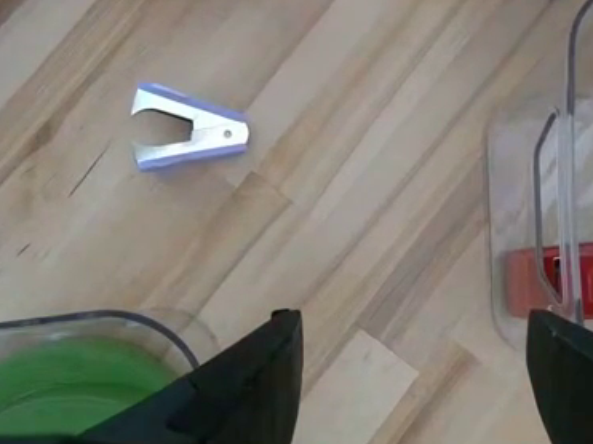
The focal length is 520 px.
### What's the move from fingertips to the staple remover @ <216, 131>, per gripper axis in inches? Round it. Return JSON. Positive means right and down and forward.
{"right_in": -3, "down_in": -1, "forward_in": 6}

